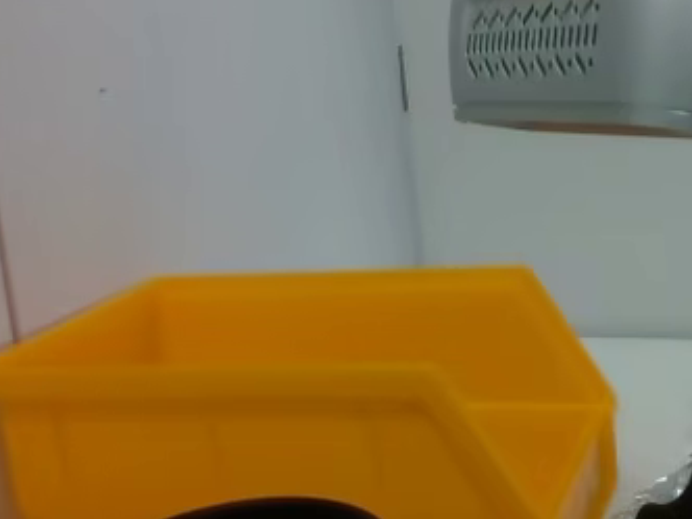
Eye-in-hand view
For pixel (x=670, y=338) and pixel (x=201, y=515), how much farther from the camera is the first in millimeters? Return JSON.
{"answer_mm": 456}
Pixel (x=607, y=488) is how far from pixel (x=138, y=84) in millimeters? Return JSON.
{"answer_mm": 279}
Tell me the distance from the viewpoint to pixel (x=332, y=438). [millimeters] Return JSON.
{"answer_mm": 439}
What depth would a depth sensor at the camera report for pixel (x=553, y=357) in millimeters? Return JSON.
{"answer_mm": 543}
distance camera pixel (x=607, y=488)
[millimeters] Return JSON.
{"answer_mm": 526}
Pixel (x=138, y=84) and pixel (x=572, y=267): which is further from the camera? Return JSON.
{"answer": "pixel (x=572, y=267)"}
